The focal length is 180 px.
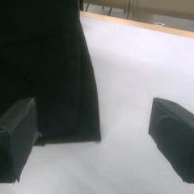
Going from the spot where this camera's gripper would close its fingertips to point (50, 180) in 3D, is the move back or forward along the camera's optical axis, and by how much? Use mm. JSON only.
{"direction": "forward", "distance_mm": 58}

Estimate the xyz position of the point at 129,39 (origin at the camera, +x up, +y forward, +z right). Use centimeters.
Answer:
(13.5, 42.1, 7.5)

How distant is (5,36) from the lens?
0.20 metres

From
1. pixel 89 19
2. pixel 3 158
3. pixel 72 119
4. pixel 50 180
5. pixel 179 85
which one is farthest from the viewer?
pixel 89 19

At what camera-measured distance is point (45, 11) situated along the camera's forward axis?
0.19m

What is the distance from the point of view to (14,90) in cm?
22.6

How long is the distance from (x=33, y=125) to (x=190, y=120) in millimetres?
74

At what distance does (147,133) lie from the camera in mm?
208

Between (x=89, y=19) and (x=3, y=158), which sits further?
(x=89, y=19)

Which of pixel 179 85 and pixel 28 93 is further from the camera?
pixel 179 85

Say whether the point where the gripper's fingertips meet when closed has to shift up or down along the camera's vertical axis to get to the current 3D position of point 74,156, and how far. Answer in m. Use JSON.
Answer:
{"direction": "down", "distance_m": 0.059}

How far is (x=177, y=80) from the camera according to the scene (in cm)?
28.0

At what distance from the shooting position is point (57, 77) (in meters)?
0.22

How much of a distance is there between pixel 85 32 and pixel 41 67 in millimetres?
311

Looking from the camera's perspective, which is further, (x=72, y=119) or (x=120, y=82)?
(x=120, y=82)

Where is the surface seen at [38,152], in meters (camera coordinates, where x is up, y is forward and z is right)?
(-0.064, 0.197, -0.068)

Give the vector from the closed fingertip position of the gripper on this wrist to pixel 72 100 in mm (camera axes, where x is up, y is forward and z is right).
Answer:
(2, 110, -28)

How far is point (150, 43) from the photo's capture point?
15.34 inches

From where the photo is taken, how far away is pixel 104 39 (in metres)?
0.44

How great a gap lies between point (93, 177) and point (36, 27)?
0.17 metres

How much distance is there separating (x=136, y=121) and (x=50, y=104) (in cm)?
11.0

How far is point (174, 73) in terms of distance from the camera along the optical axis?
11.60 inches

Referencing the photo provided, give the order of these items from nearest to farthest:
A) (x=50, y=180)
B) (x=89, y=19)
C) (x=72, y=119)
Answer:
(x=50, y=180) → (x=72, y=119) → (x=89, y=19)

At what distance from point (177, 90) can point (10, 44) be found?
233mm

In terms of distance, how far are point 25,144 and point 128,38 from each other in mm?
395

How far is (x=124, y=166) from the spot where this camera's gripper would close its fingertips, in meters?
0.10

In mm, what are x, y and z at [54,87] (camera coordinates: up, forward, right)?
(13, 221, -55)
